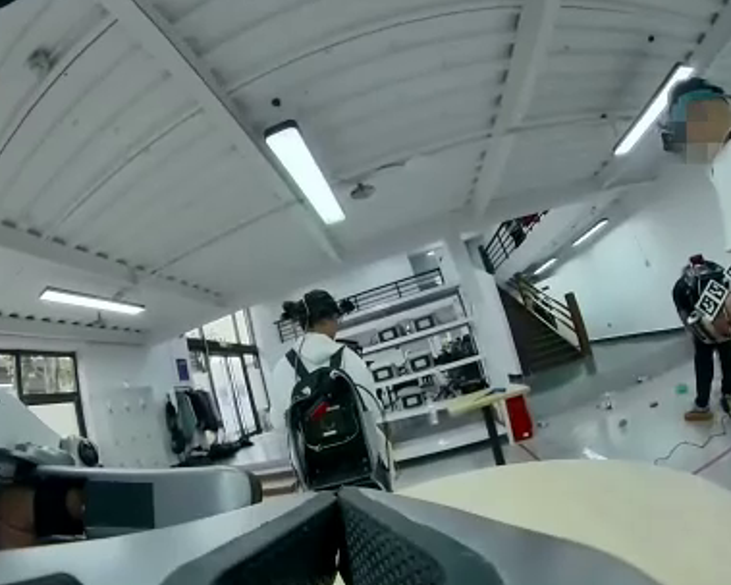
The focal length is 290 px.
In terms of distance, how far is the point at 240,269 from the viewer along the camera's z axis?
4.007 metres

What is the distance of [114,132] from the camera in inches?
58.48

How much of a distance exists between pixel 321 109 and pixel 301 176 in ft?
1.771

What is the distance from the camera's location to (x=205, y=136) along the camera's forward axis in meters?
1.898

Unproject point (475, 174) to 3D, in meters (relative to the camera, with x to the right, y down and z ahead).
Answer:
(1.336, -1.451, 3.469)

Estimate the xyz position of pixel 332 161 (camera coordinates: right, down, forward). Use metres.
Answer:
(-0.287, -1.233, 2.677)

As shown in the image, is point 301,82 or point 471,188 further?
point 471,188

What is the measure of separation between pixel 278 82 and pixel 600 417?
440.9 cm

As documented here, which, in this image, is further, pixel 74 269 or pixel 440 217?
pixel 440 217

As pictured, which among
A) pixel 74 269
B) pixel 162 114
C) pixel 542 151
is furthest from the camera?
pixel 542 151

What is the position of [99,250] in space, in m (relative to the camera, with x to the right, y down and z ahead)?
(-2.756, -0.570, 2.392)

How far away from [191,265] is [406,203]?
287.1cm

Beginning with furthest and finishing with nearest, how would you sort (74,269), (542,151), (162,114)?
(542,151)
(74,269)
(162,114)

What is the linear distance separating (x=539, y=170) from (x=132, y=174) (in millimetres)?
4545

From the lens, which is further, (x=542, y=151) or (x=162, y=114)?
(x=542, y=151)

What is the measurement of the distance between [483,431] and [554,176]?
12.016 feet

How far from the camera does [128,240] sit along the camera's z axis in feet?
8.177

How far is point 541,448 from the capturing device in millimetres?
2560

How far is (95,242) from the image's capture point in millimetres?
2271

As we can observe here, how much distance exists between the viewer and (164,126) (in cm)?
166.2

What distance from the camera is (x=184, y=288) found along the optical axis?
378.2cm

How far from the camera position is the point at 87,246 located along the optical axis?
2255mm

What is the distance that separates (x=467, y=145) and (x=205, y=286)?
395.0 centimetres
